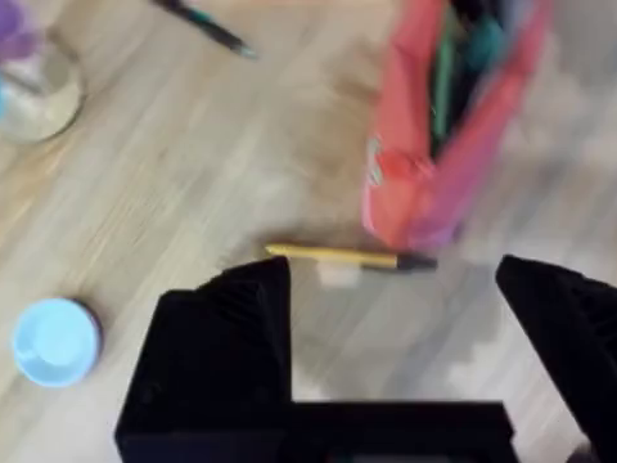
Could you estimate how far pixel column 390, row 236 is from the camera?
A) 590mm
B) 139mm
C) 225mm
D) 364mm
D
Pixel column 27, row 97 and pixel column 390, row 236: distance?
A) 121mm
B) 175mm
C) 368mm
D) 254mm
C
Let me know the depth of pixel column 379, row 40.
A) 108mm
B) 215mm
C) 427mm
C
